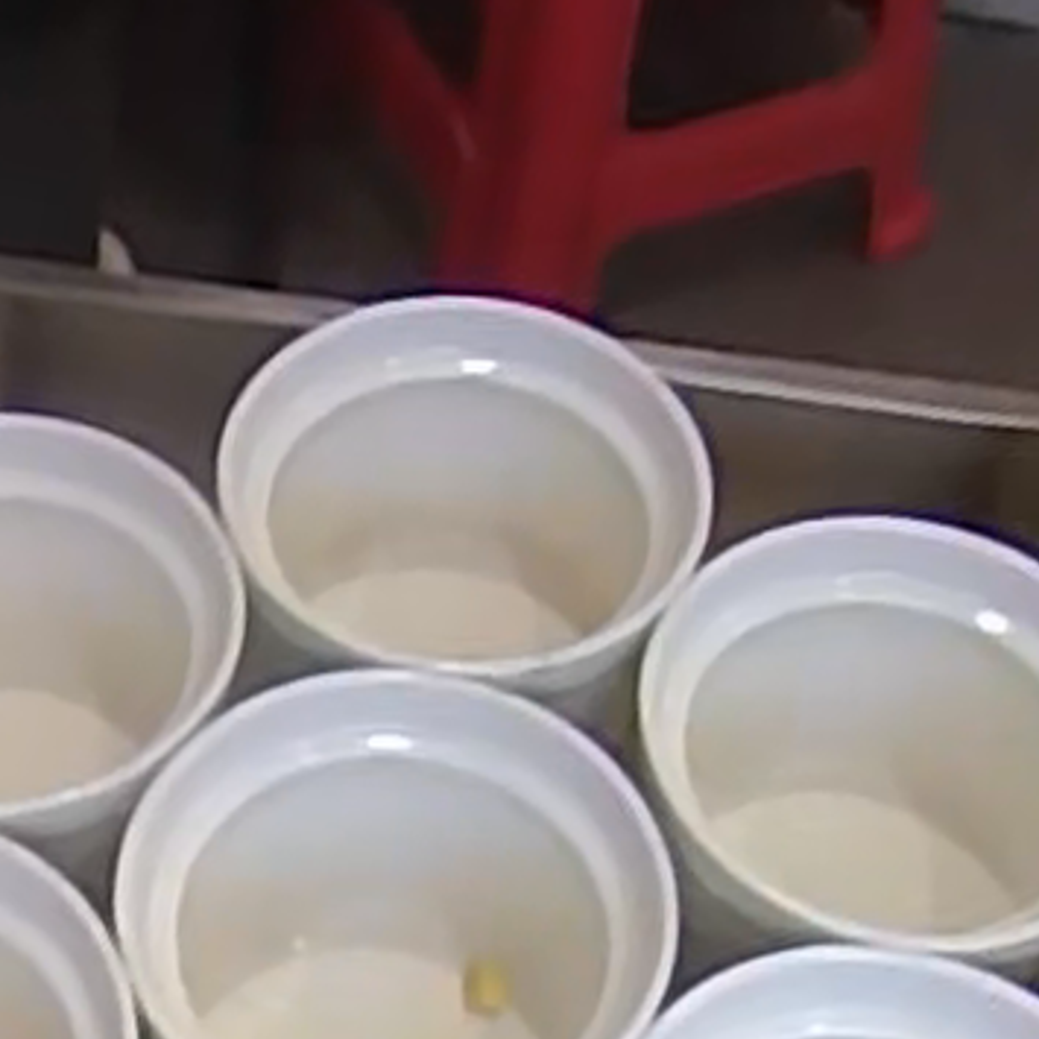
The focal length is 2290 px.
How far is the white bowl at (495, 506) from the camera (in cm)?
48.8
